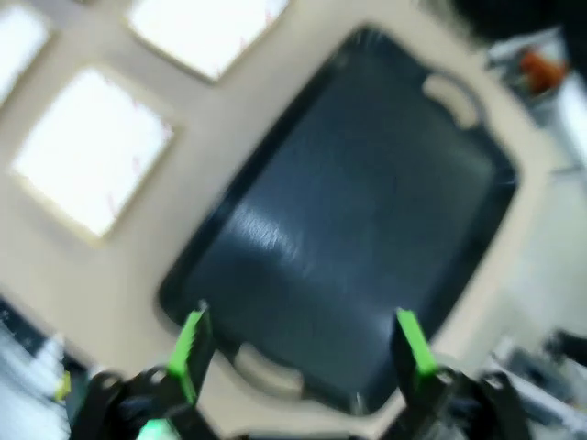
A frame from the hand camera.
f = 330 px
Is the separation between the black tray @ x=349, y=211 and the camera under 700mm?
=> yes
How distant is the black tray @ x=349, y=211 from point x=384, y=59?
=> 183mm
Camera-to-point x=383, y=126 range?
=> 342mm
Check: point x=64, y=362 nearer than 100mm to camera?
=> no
